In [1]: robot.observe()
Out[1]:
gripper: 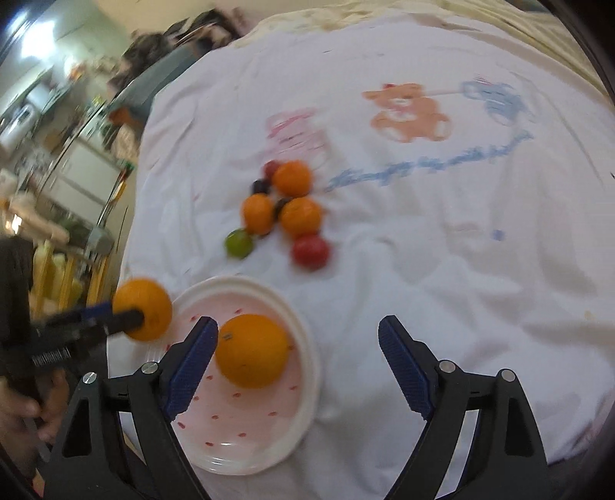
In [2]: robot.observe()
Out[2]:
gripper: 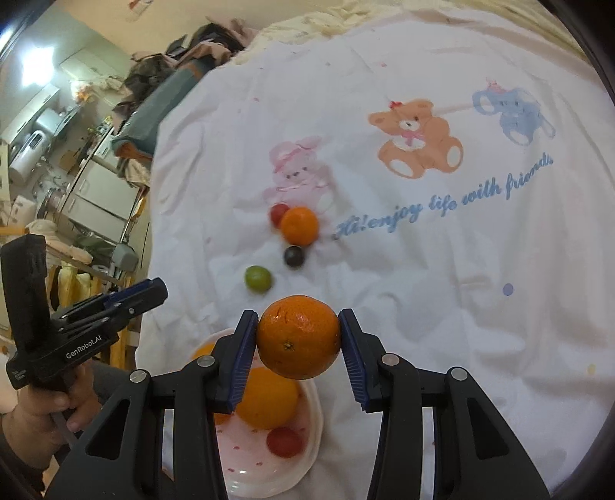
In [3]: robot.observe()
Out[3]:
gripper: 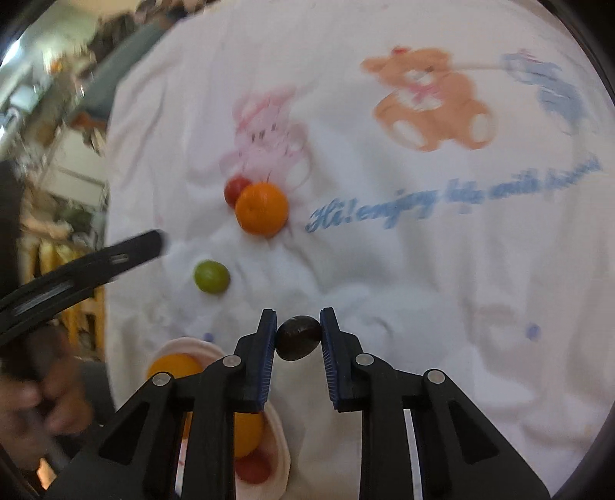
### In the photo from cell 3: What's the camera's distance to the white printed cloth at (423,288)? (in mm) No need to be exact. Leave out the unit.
135

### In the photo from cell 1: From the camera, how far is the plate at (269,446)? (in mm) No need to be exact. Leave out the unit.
148

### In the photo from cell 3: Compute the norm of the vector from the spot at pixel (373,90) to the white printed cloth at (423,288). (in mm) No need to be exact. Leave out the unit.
172

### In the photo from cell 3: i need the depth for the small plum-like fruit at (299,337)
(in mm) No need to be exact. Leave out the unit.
106

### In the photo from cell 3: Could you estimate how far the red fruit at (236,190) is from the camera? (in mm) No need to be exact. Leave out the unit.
203

